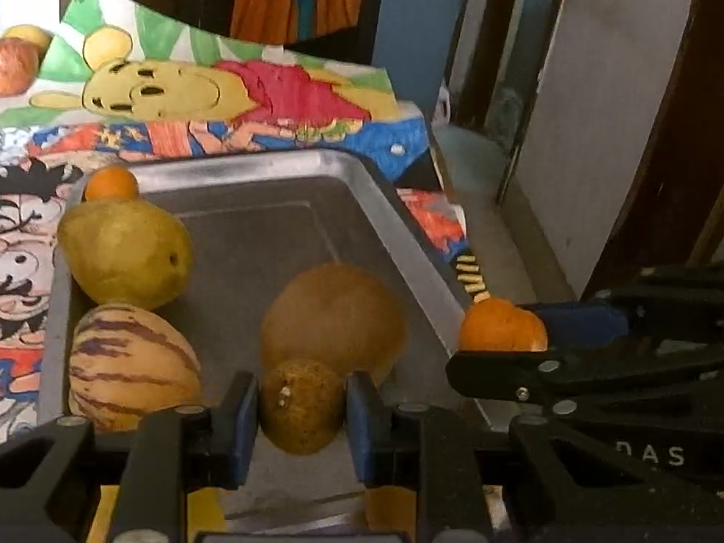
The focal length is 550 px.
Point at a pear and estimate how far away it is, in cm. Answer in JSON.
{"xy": [125, 253], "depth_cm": 23.1}
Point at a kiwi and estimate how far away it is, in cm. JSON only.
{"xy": [334, 325], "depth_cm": 20.9}
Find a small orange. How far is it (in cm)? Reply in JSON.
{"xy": [111, 183], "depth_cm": 31.0}
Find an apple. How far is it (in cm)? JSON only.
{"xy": [7, 66], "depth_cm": 45.0}
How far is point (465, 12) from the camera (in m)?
2.198
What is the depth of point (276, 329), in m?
0.212
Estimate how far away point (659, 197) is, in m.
0.779
